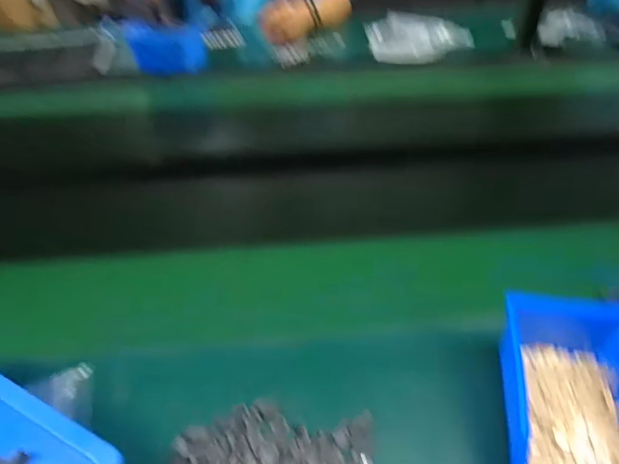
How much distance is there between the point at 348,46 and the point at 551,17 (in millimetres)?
538

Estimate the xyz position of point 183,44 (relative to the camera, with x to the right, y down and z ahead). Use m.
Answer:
(-0.242, -0.369, 0.897)

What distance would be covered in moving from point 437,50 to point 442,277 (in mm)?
529

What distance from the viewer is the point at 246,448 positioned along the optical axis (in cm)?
33.5

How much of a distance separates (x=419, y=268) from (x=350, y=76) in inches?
17.81

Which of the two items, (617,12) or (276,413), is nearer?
(276,413)

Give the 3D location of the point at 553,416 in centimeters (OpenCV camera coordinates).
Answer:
(19.9, 15.0, 31.9)

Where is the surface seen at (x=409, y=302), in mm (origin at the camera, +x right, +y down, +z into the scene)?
(166, 116, 676)

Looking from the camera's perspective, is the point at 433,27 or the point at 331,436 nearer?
the point at 331,436

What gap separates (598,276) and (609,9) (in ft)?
3.49

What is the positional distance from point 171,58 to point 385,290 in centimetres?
62.1

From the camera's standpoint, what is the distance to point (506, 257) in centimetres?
62.3

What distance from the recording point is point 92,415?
1.193ft

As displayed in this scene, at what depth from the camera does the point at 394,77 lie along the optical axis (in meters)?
0.88

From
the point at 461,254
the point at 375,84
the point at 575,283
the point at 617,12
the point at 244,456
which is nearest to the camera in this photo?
the point at 244,456

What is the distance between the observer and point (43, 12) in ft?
4.76

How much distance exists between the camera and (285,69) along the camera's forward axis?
0.93 m

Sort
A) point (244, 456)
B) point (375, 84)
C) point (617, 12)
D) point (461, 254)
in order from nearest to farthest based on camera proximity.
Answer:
point (244, 456) → point (461, 254) → point (375, 84) → point (617, 12)

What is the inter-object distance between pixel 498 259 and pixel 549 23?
0.77 metres

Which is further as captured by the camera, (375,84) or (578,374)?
(375,84)

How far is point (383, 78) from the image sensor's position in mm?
877

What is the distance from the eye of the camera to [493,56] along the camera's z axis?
0.91m

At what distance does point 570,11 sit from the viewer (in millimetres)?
1013
